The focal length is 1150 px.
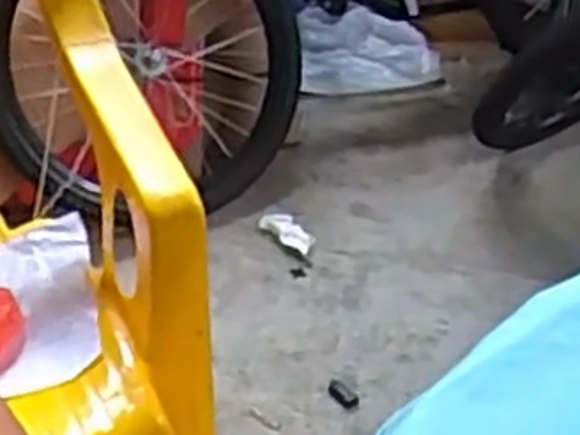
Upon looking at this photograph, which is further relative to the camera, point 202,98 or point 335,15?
point 335,15

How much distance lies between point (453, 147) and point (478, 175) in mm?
75

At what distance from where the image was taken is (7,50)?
179.7cm

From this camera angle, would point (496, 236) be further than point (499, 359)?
Yes

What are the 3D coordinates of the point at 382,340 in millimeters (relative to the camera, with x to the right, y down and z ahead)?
(141, 186, 1736)

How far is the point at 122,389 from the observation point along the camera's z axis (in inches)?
45.37

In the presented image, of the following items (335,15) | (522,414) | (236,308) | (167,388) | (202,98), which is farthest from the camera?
(335,15)

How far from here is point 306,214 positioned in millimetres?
1928

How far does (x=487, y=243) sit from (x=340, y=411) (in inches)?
17.48

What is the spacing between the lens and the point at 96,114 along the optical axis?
116.1 centimetres

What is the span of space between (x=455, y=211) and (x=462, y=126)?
0.731 ft

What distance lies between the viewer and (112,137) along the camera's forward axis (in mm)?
1136

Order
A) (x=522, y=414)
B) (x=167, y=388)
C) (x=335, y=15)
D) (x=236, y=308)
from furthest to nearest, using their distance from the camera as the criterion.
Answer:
(x=335, y=15) → (x=236, y=308) → (x=167, y=388) → (x=522, y=414)

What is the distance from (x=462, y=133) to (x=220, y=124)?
1.486 ft

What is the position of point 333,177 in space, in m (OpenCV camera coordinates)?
(0.076, -0.069, 2.026)

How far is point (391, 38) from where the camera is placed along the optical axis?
2.231 metres

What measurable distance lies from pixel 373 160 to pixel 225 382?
1.858ft

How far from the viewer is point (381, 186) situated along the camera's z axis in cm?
201.2

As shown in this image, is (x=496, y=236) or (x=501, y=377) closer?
(x=501, y=377)

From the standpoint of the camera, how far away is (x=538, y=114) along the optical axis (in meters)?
2.077

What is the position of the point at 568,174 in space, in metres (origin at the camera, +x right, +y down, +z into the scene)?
(0.493, -0.077, 2.027)

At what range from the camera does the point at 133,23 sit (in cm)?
184.9

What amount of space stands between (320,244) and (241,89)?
0.980 ft
